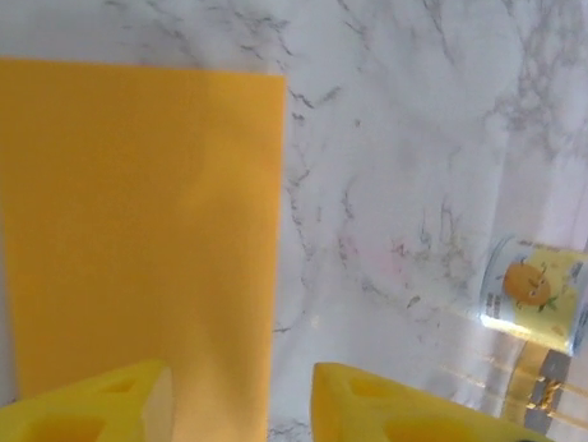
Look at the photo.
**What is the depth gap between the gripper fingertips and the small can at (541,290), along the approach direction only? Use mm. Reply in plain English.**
Along the tool axis, the small can at (541,290) sits beyond the tool tip by 213 mm.

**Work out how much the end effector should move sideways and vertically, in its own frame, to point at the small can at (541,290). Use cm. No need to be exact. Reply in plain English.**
To center the small can at (541,290) on the tool axis, the gripper moves 20 cm right and 13 cm down.

